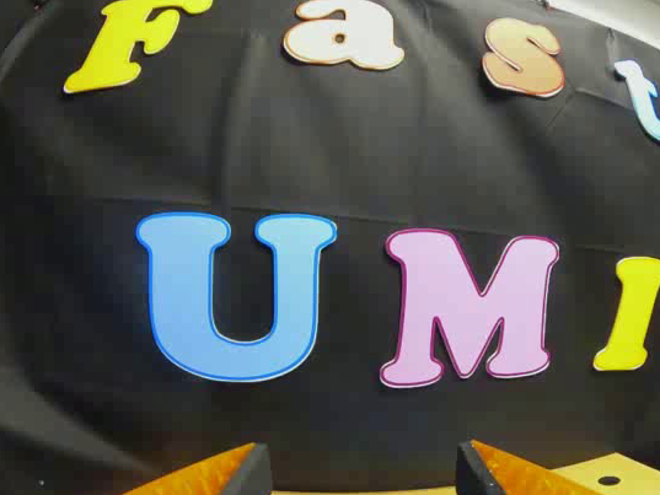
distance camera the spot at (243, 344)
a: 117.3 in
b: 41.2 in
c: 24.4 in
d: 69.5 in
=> c
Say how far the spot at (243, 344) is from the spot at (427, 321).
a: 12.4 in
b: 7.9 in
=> a
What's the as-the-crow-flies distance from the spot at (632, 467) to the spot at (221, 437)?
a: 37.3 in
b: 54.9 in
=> a
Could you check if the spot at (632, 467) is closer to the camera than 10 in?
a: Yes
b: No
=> b
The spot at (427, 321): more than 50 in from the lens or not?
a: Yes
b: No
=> b
